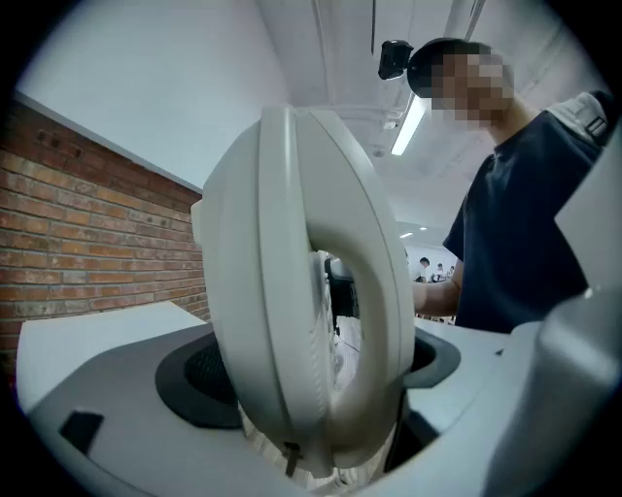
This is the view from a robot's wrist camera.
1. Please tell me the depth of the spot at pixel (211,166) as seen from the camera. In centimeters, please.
Looks like 70 cm.
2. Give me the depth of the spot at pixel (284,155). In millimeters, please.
55 mm or so.
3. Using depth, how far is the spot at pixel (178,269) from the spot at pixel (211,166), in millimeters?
Estimated: 655 mm.
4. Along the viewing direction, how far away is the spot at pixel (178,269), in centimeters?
Close to 71 cm.
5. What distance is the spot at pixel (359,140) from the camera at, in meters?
That's 1.89 m.
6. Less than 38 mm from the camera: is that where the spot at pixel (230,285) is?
No
